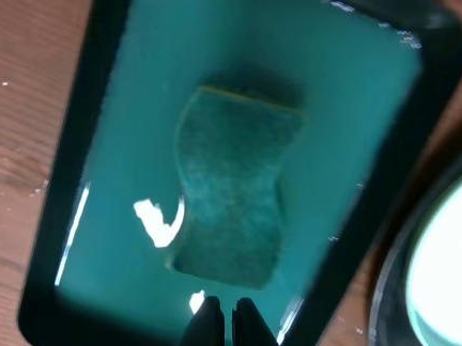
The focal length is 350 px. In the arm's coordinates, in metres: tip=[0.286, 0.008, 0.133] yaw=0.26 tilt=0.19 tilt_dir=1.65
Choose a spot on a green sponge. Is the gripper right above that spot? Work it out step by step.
Green sponge: pixel (231, 186)
Spot straight below the gripper: (219, 194)
Offset right in the image ~ 0.008 m
Offset up in the image ~ 0.005 m
Image right, in the arm's axes = (cos(yaw), sin(yaw)) = (cos(0.26), sin(0.26)) = (0.966, 0.257)
Image up, in the arm's axes = (-sin(yaw), cos(yaw)) = (-0.257, 0.966)
Move = offset right * image right + offset up * image up = 0.008 * (0.966, 0.257) + 0.005 * (-0.257, 0.966) = (0.006, 0.007) m
Target = tip + move = (0.286, 0.008) + (0.006, 0.007) = (0.292, 0.015) m
Distance to move = sqrt(0.006**2 + 0.007**2) = 0.009 m
Lined up (within 0.02 m)? 0.009 < 0.02, so yes
